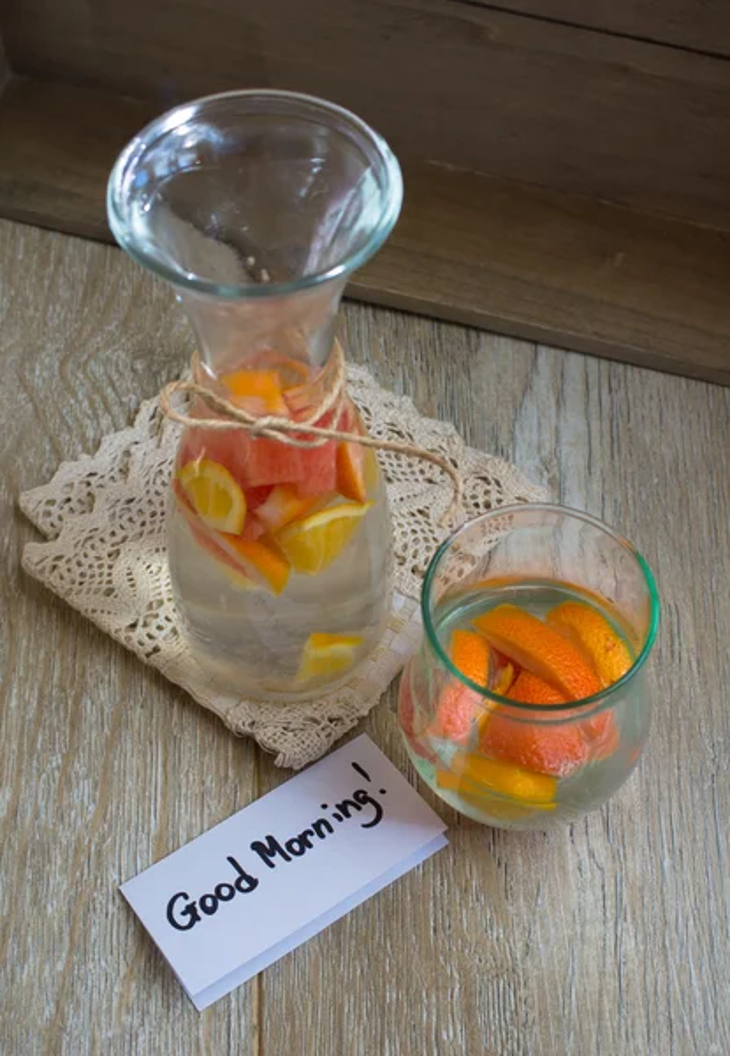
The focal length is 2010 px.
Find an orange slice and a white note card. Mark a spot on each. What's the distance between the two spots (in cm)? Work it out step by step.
Orange slice: pixel (539, 650), depth ≈ 74.5 cm
White note card: pixel (284, 868), depth ≈ 76.2 cm
Gap in the image plane ≈ 12.7 cm
Depth gap = 76.2 - 74.5 = 1.7 cm
Straight-line distance = √(gap in the image plane² + depth gap²) = √(12.7² + 1.7²) = 12.8 cm
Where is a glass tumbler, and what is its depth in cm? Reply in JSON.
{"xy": [530, 666], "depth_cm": 74.7}
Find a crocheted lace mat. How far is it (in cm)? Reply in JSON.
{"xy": [136, 574], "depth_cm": 82.8}
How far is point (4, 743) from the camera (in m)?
0.793
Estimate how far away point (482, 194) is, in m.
0.998
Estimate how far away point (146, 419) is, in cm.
88.5
